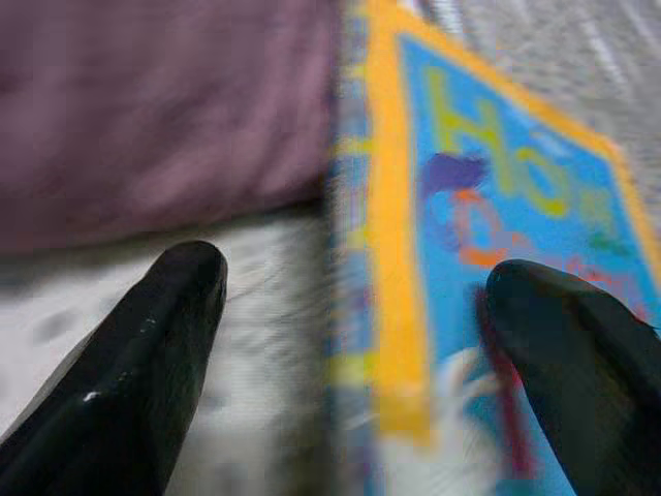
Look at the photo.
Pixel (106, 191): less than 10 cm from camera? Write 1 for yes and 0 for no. 1
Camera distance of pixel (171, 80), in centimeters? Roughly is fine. 9 cm
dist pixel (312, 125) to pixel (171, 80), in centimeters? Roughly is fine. 4 cm
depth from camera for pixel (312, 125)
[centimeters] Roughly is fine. 11 cm
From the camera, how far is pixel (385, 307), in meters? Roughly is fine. 0.10 m
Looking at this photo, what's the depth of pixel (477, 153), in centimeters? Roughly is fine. 14 cm
